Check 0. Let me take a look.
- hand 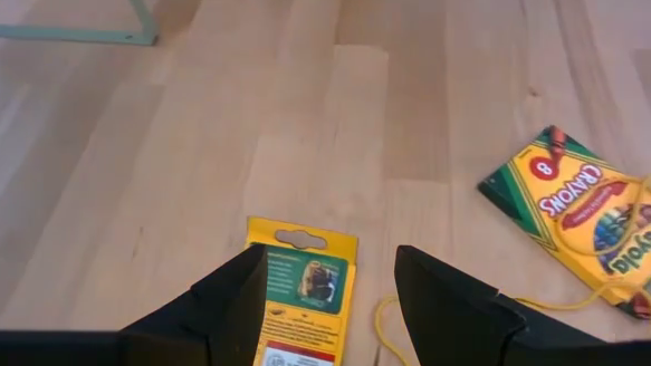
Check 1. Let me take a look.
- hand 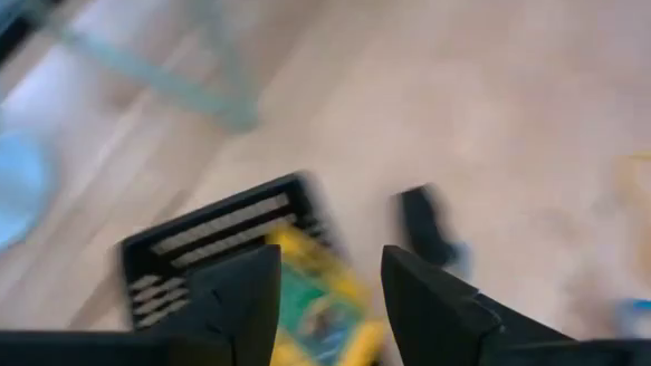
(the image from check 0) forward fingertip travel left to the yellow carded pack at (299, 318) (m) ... 0.075
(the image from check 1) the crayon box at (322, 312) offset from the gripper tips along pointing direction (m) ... 0.040
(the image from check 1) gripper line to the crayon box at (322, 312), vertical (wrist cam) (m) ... 0.050 down
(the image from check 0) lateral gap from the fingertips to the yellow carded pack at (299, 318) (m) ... 0.009 to the left
